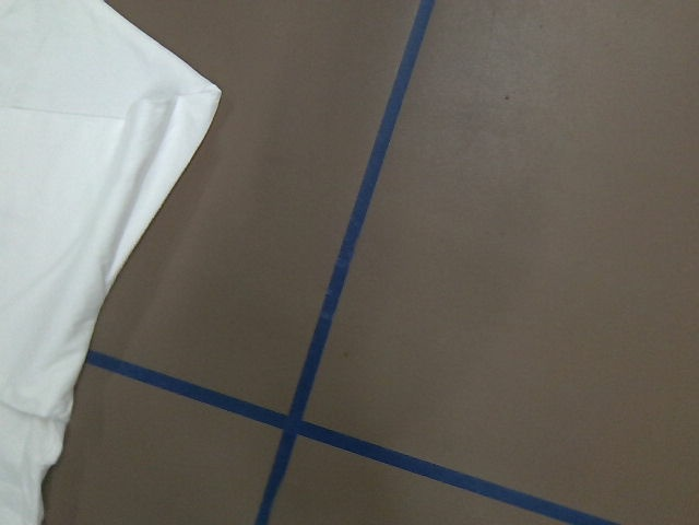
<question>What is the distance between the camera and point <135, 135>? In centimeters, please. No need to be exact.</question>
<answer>36 cm</answer>
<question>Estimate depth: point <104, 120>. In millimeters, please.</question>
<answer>374 mm</answer>
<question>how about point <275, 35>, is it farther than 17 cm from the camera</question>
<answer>yes</answer>
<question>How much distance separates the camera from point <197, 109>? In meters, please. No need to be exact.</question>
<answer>0.37 m</answer>
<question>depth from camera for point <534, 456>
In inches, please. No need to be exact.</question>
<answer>13 in</answer>
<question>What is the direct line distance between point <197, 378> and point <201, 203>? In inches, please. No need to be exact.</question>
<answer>5 in</answer>
